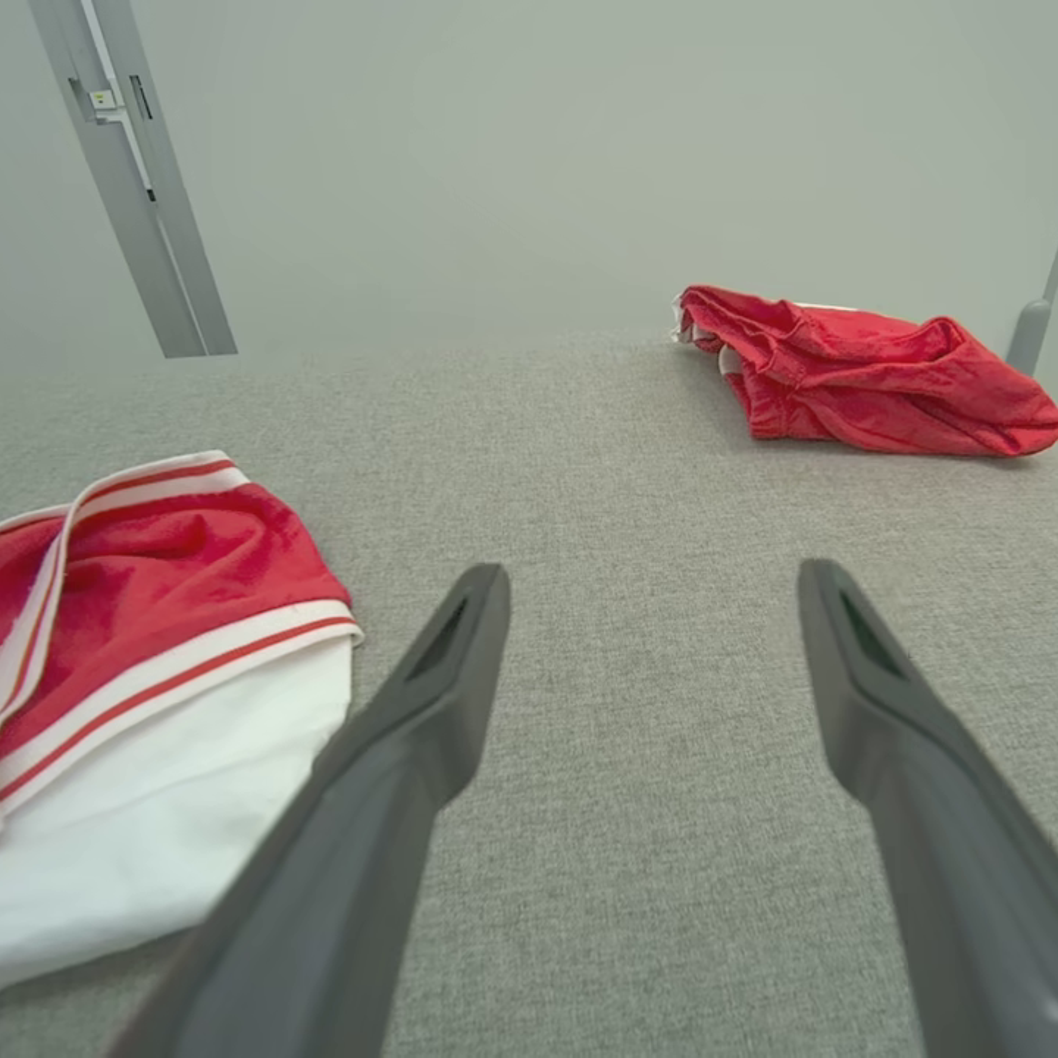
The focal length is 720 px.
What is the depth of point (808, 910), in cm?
17.7
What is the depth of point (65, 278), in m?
0.69
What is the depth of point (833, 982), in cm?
16.5
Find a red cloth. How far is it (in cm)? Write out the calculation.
Position in the image: (864, 379)
Opposite edges: (721, 360), (1054, 404)
Apparent size = sqrt((1054 - 721)**2 + (404 - 360)**2) = 336 px
Actual size ~ 16.2 cm
Depth = focal length * actual size / apparent size = 720 * 16.2 / 336 = 34.7 cm
